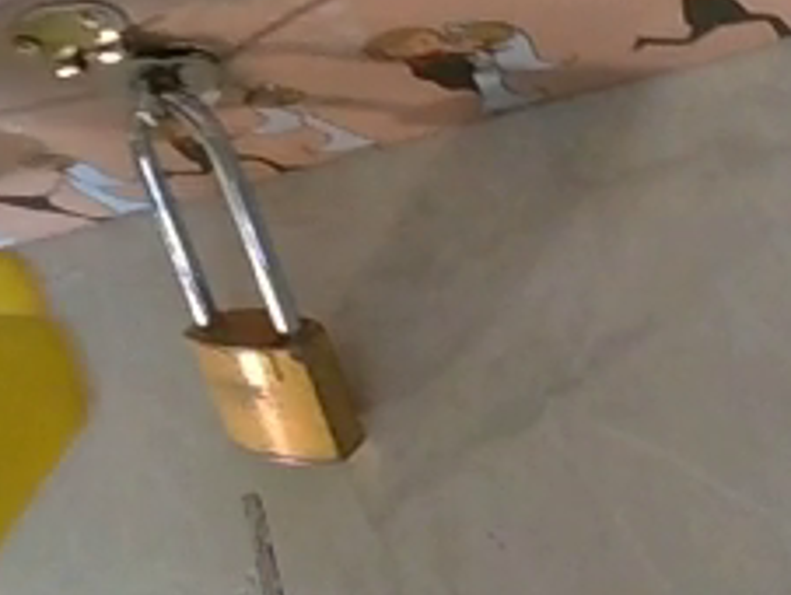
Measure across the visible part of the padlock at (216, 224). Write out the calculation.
Actual size ≈ 7.4 cm
Opposite edges: (160, 75), (307, 461)
Size in the image = √((307 − 160)² + (461 − 75)²) = 413 px
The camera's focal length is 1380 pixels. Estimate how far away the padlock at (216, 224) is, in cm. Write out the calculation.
Depth = focal length × actual size / size in the image = 1380 × 7.4 / 413 = 24.7 cm
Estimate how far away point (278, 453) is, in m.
0.25
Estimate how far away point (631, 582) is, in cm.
21.9
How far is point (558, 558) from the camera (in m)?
0.23
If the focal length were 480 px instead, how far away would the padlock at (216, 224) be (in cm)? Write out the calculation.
Depth = focal length × actual size / size in the image = 480 × 7.4 / 413 = 8.6 cm
